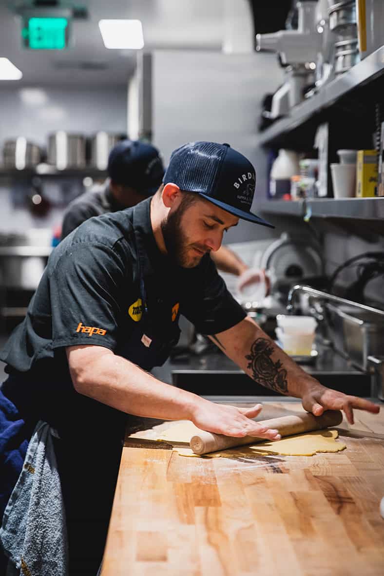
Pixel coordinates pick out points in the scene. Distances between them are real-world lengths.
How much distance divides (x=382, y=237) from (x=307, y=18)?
0.94 m

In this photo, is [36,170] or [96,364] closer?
[96,364]

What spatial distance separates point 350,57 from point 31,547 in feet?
5.21

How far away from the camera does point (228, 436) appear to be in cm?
153

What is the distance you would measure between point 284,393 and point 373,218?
571 millimetres

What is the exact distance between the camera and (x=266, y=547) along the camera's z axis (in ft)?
3.57

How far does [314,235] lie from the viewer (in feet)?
13.2

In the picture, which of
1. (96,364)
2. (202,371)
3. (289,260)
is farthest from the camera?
(289,260)

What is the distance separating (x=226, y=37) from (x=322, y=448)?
11.8ft

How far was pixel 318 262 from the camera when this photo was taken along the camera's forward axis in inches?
143

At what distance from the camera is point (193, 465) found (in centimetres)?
144

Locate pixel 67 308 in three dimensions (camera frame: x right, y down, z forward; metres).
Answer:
(-0.28, 0.05, 1.55)

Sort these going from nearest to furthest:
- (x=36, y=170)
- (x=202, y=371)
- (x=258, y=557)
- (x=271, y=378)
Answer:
(x=258, y=557), (x=271, y=378), (x=202, y=371), (x=36, y=170)

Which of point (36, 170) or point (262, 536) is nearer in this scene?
point (262, 536)

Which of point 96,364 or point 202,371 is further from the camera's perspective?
point 202,371

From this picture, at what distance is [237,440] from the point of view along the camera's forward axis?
1533 mm

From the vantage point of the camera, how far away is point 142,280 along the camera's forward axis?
1730mm

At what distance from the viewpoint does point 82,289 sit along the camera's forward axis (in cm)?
156

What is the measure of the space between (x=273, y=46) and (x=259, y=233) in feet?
4.97

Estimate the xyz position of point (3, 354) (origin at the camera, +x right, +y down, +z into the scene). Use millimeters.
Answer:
(-496, 174, 1795)

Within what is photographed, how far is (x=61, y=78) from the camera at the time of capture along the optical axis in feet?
26.2

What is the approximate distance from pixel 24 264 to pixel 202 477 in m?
6.83

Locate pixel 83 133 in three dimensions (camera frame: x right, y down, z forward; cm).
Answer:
(-134, -190, 841)
